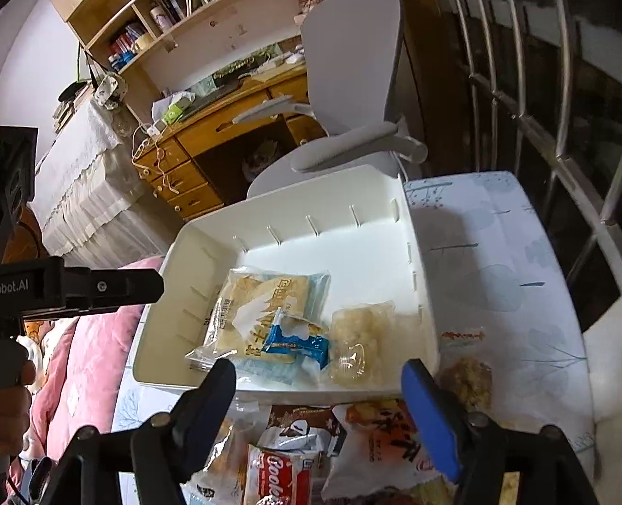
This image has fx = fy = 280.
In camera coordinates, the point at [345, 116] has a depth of 76.1 centimeters.
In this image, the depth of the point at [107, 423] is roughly 50.9 centimeters.
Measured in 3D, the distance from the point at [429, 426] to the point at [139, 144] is 169.3 centimeters.
